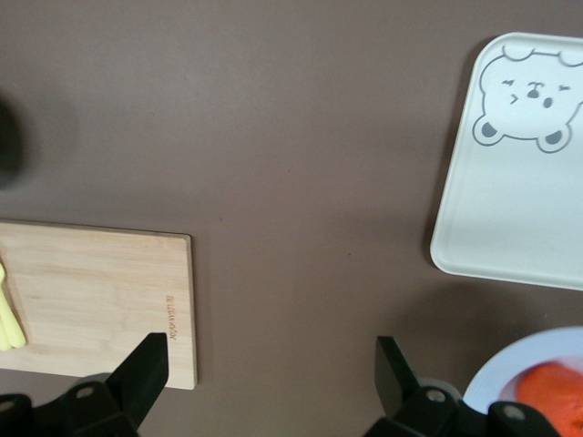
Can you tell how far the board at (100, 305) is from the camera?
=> Approximately 48.4 cm.
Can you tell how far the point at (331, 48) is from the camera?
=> Approximately 37.6 cm.
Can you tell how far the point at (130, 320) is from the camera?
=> Approximately 48.8 cm.
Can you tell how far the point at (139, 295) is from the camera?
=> Approximately 47.4 cm.
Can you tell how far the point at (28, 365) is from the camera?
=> Approximately 52.8 cm.
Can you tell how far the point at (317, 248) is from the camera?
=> Approximately 44.8 cm.
